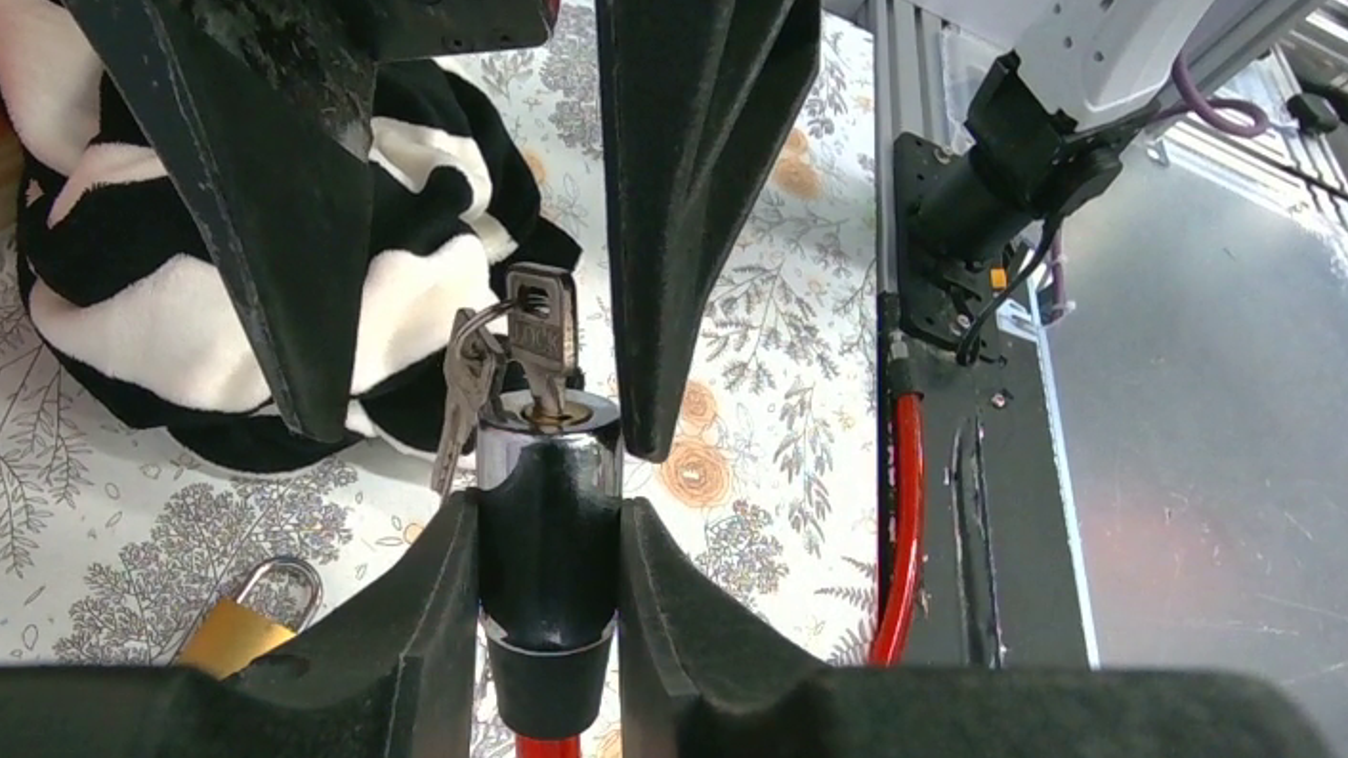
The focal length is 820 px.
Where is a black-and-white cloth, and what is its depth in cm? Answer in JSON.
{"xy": [125, 296], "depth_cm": 28.5}
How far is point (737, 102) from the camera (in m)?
0.117
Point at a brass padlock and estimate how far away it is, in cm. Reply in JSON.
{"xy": [237, 634], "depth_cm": 30.0}
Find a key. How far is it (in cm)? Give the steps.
Pixel: (541, 321)
Edge pixels: (540, 265), (546, 416)
Apparent span = √((546 − 540)² + (416 − 265)²) = 151 px
Physical span ≈ 2.4 cm
Distance from the camera = focal length × physical span / apparent span = 820 × 2.4 / 151 = 13.0 cm
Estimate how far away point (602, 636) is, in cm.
14.1
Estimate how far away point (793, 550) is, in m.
0.413
